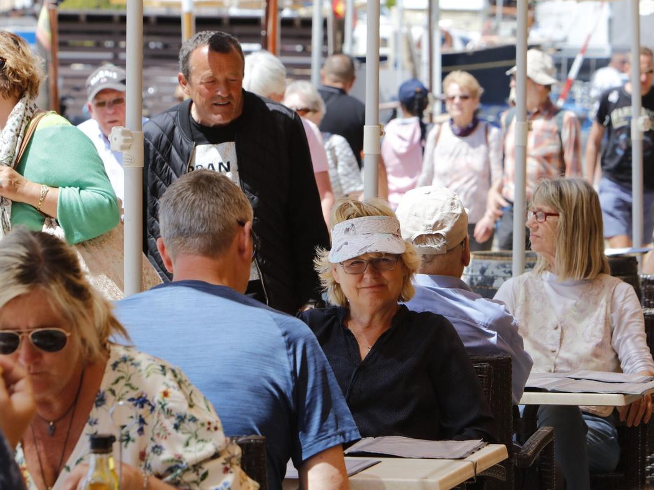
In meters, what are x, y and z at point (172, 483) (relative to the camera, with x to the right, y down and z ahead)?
(-0.29, 0.45, 6.31)

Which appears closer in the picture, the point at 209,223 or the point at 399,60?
the point at 209,223

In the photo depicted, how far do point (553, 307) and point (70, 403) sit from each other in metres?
5.46

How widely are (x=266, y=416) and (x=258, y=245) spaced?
479 cm

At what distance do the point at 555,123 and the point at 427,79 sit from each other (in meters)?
24.6

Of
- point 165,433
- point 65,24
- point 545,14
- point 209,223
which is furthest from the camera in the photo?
point 545,14

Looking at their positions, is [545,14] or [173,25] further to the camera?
[545,14]

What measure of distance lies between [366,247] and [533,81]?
12.7m

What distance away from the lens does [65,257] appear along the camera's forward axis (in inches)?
256

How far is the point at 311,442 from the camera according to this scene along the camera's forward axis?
7315 millimetres

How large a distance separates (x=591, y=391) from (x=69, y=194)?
196cm

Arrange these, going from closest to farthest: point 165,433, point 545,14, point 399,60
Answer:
1. point 165,433
2. point 399,60
3. point 545,14

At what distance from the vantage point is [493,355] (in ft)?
32.7

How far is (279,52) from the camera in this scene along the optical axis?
44.6 meters

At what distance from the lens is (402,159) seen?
83.5ft

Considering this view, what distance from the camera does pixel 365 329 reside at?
30.8ft

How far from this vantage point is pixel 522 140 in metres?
16.3

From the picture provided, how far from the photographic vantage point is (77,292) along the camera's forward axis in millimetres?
6502

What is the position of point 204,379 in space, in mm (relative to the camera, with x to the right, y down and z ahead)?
(-264, 291, 7266)

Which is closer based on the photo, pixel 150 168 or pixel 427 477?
pixel 427 477

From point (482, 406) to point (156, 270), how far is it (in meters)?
3.86

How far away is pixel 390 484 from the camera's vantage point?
757cm

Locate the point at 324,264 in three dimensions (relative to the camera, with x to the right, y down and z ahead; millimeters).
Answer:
(-7, 59, 10157)
